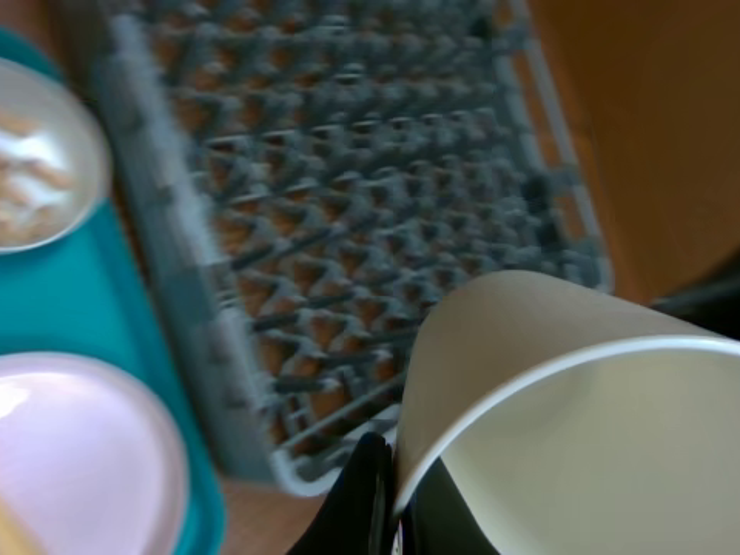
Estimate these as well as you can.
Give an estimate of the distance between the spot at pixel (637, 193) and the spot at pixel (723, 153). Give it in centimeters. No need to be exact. Straight line: 14 centimeters.
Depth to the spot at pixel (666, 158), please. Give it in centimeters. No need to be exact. Estimated at 80 centimeters.
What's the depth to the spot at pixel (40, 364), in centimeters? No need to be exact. 32 centimeters, roughly.
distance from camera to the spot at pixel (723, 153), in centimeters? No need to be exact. It's about 74 centimeters away.
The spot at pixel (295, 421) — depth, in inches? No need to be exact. Depth: 17 inches.
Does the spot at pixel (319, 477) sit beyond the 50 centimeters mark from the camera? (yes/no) No.
